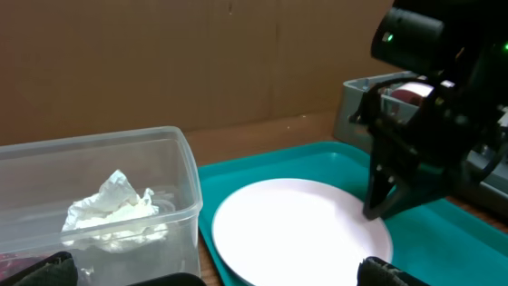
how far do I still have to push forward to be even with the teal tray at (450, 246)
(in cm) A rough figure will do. 18 centimetres
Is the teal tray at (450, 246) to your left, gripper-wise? No
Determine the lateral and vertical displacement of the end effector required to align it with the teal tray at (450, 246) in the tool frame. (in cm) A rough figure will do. Right 25 centimetres and down 15 centimetres
